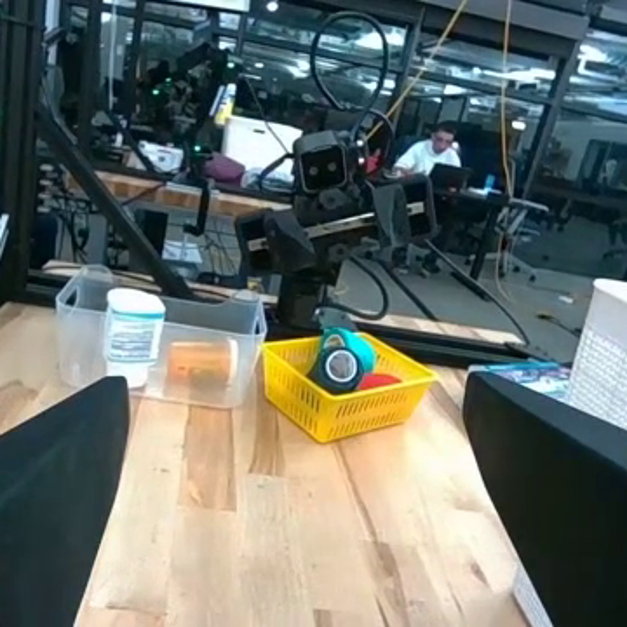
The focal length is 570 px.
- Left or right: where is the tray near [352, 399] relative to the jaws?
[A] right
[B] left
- A
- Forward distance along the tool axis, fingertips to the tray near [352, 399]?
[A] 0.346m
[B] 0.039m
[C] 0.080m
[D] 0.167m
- A
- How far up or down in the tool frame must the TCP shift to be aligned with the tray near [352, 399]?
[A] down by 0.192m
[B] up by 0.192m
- A
